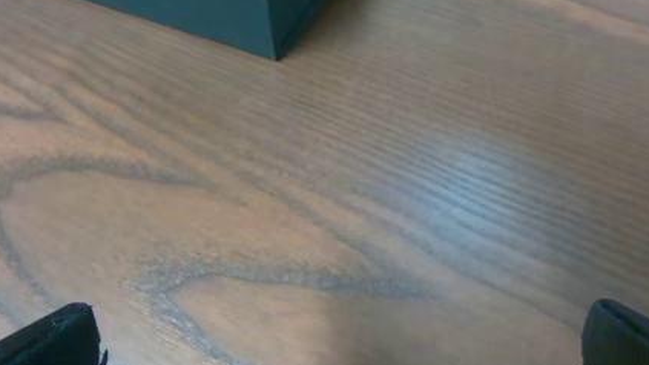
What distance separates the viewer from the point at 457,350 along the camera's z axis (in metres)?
0.187

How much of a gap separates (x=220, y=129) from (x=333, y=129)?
2.17 inches

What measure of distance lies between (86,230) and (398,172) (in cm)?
13.9

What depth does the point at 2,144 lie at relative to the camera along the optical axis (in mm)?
241

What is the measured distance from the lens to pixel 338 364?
18.6 cm

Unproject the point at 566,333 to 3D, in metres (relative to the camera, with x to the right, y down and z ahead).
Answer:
(0.092, 0.057, 0.189)

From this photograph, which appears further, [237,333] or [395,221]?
[395,221]

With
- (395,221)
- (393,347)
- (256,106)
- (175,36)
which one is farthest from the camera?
(175,36)

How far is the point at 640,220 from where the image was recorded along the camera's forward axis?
21.1cm

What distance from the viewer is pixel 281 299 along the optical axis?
0.199m

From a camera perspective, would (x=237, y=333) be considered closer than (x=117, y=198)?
Yes

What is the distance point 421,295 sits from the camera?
198 millimetres

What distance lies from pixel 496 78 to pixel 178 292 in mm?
183

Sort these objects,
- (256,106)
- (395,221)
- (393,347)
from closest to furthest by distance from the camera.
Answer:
(393,347) < (395,221) < (256,106)

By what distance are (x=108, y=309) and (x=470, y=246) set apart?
148mm

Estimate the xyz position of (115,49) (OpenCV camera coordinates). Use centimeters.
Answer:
(-11.4, -7.3, 27.1)

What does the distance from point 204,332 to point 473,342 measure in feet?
0.334

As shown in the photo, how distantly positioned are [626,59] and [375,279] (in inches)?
7.23

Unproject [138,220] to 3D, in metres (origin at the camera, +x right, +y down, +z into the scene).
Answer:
(-0.081, 0.016, 0.219)

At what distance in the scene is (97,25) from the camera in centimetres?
28.1

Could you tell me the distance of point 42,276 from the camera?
0.679 feet

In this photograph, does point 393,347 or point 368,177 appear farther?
point 368,177

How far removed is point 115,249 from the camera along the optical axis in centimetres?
21.2
